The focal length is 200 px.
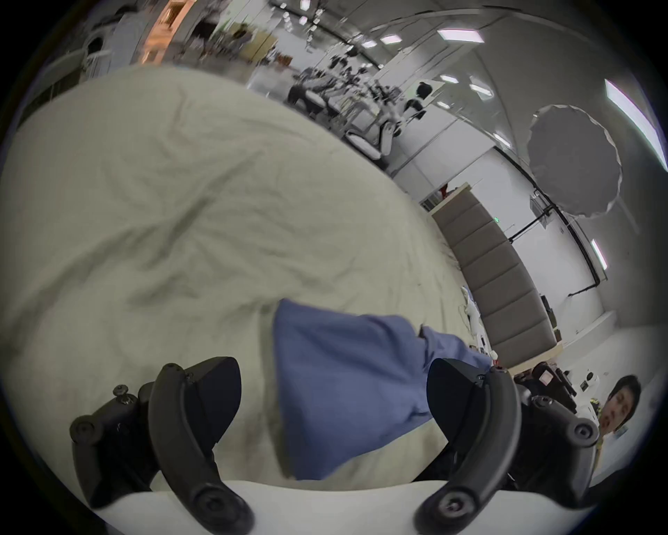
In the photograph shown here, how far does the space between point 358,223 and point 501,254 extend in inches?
38.35

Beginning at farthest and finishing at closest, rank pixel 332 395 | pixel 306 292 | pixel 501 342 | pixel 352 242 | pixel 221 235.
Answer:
pixel 501 342
pixel 352 242
pixel 306 292
pixel 221 235
pixel 332 395

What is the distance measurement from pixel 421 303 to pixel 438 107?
171.42 inches

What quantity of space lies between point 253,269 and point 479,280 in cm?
115.8

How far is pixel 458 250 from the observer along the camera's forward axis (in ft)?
3.493

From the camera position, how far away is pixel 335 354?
18.3 centimetres

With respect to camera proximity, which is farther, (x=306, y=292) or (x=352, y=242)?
(x=352, y=242)

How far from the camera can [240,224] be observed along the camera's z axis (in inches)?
8.22

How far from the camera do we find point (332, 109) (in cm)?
362.1

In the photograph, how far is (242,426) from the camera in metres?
0.107

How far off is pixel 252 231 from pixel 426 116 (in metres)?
4.472

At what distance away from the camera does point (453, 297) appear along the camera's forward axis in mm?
630

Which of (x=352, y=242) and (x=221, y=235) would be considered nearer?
(x=221, y=235)

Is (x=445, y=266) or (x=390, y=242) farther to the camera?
(x=445, y=266)

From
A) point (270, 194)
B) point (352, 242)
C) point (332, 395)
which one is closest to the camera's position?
point (332, 395)

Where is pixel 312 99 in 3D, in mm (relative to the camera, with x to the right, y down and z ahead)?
(-363, -2914, 2571)

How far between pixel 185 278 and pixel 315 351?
13.4 cm

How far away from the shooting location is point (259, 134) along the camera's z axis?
14.08 inches

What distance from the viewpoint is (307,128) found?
61.4 centimetres

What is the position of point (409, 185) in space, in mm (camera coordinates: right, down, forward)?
(1261, -1386, 2979)

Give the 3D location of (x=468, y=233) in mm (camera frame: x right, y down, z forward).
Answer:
(829, -214, 1032)

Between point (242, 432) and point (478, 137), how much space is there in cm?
357.1

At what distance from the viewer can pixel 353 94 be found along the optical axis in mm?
3149
